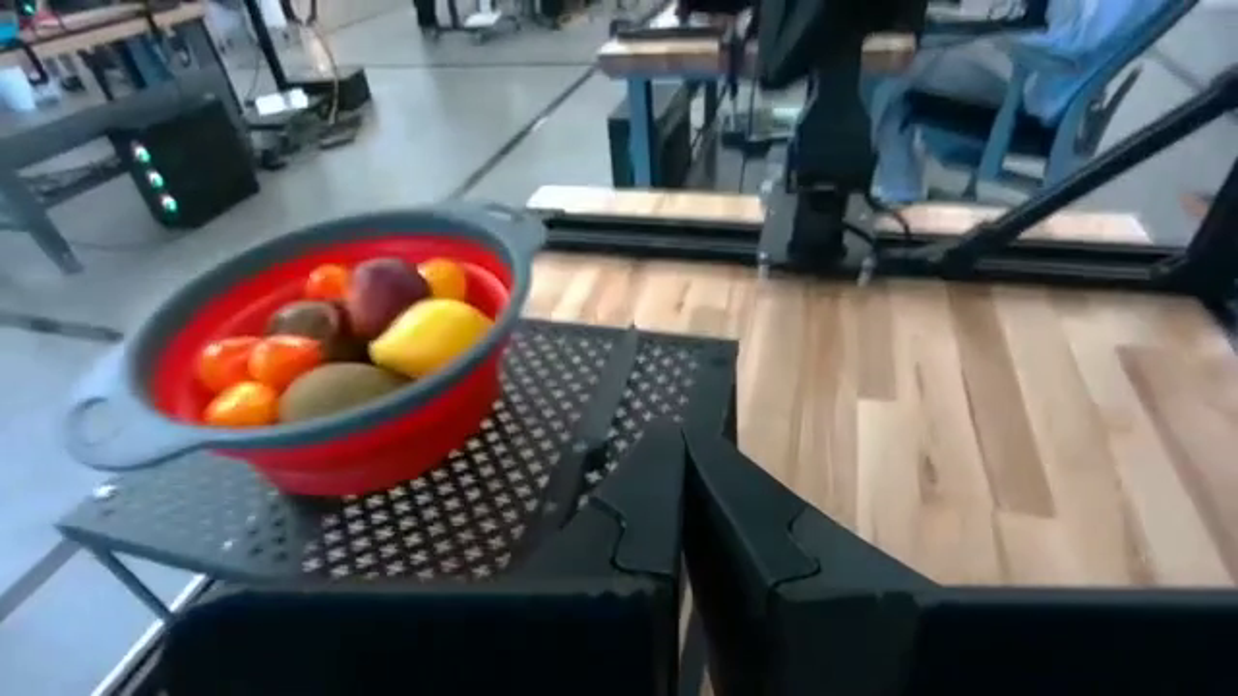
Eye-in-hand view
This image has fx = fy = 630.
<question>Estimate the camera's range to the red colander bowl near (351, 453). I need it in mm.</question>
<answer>271 millimetres</answer>
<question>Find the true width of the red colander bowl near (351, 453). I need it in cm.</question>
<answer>19.2 centimetres</answer>
